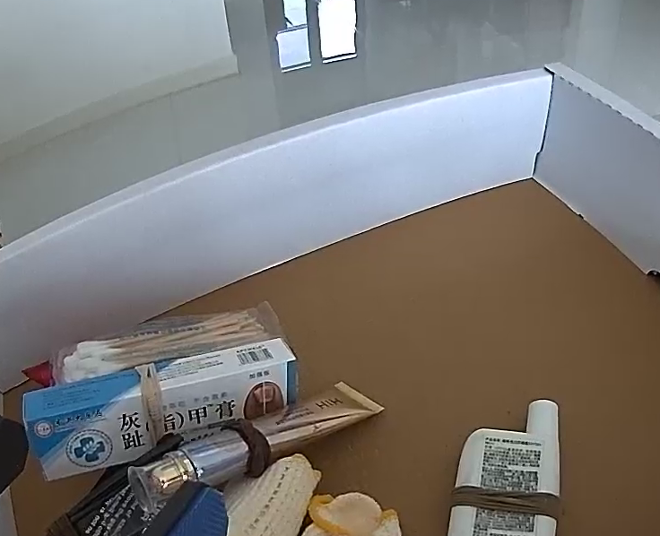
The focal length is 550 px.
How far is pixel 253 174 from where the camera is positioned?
1.090ft

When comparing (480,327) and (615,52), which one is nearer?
(480,327)

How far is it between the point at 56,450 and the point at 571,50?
2317 millimetres

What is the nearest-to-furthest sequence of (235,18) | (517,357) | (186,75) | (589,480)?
1. (589,480)
2. (517,357)
3. (186,75)
4. (235,18)

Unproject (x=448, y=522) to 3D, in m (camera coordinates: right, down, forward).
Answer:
(0.053, 0.121, 0.239)

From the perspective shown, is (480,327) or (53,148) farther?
(53,148)

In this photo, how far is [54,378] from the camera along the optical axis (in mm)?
275

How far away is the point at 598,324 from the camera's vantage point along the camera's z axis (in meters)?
0.313

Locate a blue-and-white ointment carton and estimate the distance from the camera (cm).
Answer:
[160, 419], 25.1 cm

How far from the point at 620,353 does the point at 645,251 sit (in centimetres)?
8.6

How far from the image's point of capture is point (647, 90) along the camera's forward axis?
5.669 ft

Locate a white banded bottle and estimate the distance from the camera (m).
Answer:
(506,522), 0.219 m

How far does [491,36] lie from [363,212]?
2.088m

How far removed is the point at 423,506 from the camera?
9.72 inches

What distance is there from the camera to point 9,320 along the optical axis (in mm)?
311

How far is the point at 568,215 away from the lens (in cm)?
38.9

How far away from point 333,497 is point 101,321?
0.639 feet

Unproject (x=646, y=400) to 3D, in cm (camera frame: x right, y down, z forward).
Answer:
(17.8, 7.3, 26.8)

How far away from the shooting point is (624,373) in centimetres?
28.4

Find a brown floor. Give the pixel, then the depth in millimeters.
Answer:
(383, 289), 355 millimeters
